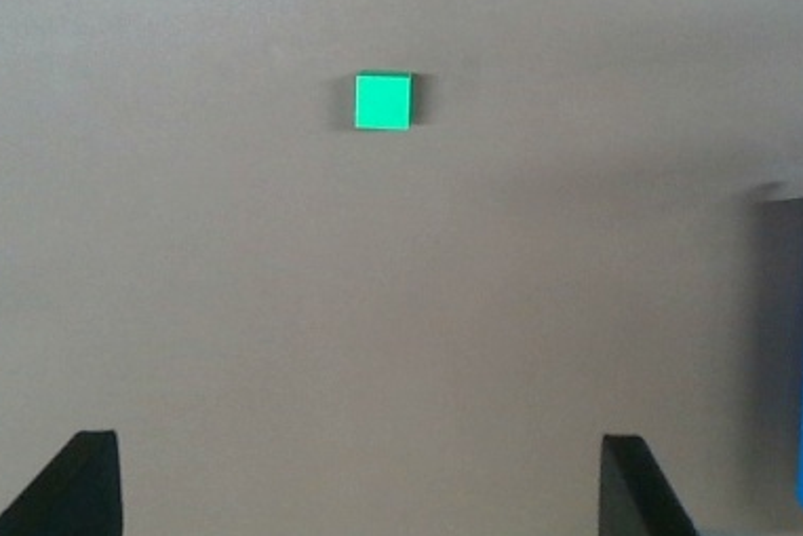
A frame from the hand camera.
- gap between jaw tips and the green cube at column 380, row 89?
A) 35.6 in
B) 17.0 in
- B)
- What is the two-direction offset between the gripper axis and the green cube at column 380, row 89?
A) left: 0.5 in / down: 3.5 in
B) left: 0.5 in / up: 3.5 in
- B)
